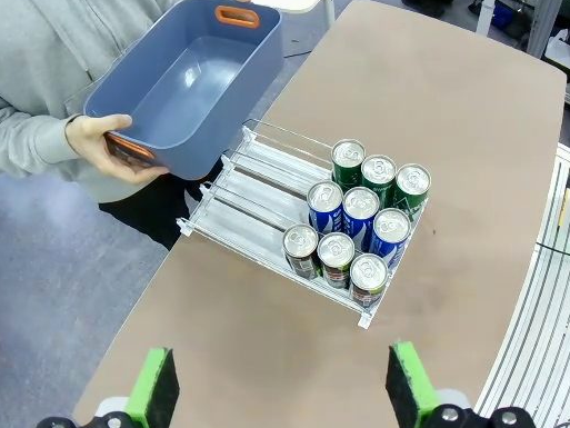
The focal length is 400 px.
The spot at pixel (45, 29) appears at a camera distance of 465 mm.
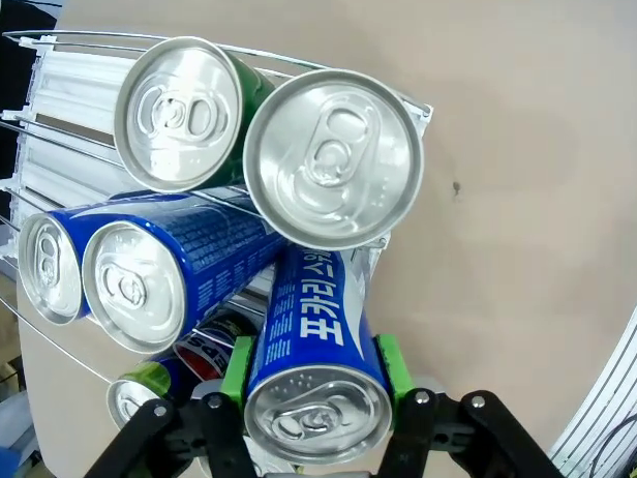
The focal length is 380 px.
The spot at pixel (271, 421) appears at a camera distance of 111 mm.
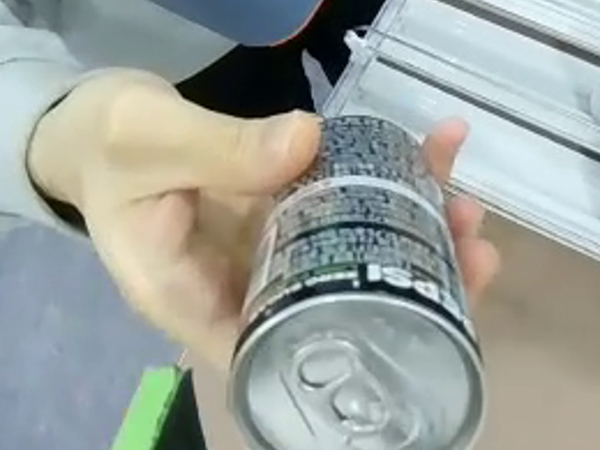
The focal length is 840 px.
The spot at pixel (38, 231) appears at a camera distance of 1826 mm.
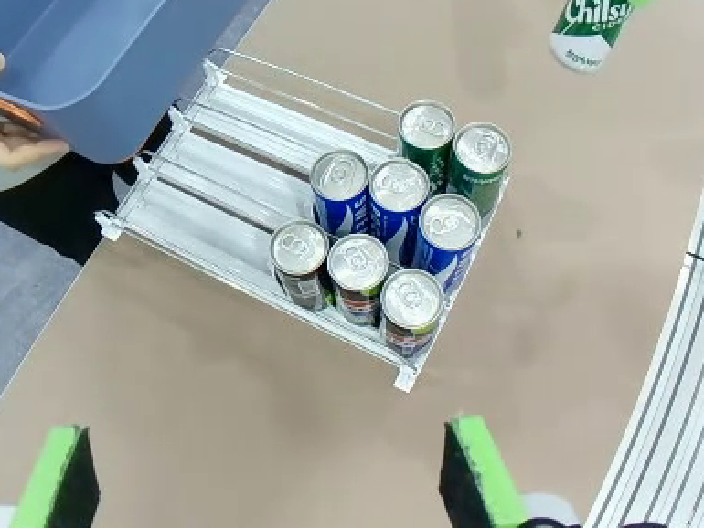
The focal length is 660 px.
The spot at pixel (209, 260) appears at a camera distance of 684 mm.
